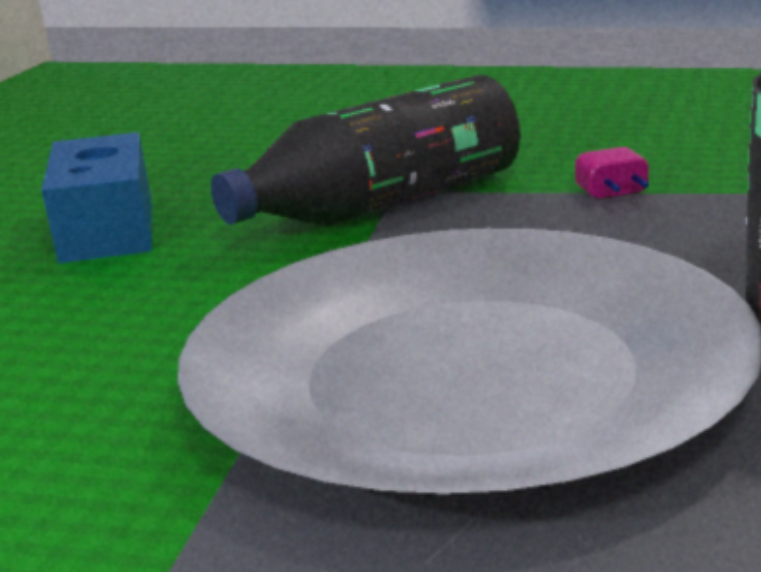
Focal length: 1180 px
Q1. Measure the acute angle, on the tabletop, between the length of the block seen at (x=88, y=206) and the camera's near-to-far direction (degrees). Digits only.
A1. 8

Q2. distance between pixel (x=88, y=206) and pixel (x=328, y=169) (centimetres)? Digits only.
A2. 14.2

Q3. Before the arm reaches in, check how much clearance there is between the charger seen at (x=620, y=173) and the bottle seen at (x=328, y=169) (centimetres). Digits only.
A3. 4.1

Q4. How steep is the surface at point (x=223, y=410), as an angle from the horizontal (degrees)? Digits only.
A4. 21

